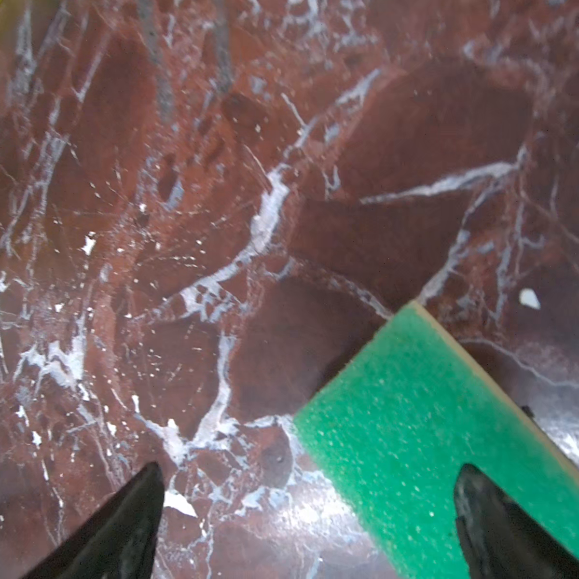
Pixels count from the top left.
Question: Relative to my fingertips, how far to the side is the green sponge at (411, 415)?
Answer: Probably 3.7 centimeters to the right.

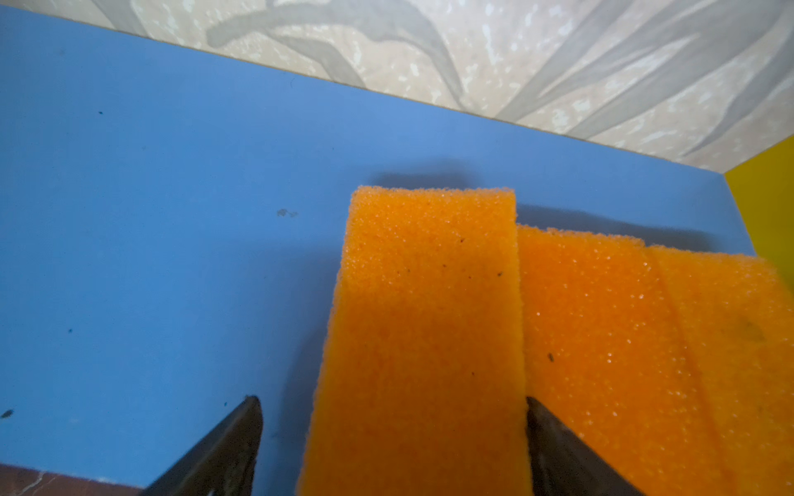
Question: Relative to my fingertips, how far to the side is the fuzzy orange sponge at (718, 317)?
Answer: Probably 13.8 centimeters to the right.

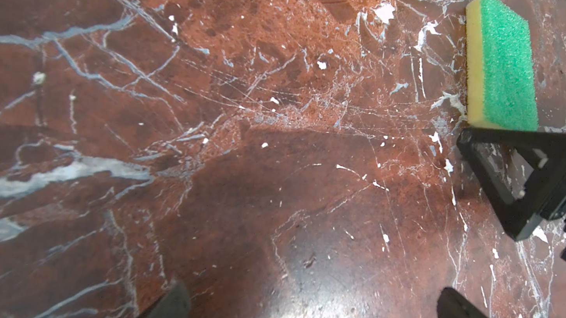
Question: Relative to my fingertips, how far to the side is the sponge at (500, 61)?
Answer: Probably 17.1 centimeters to the right.

